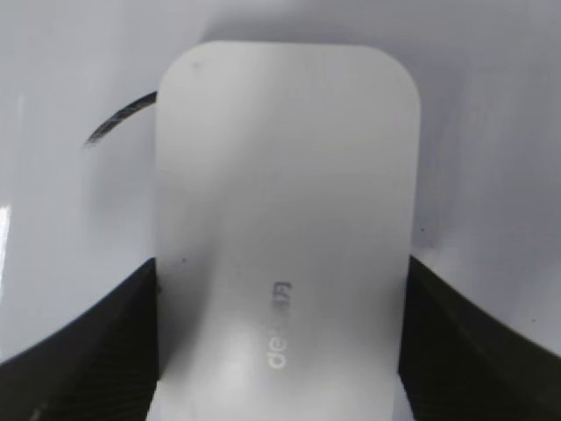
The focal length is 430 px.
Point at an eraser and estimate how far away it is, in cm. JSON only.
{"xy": [285, 194], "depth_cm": 10.2}
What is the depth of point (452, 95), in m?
0.133
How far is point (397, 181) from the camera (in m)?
0.101
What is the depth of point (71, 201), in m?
0.147
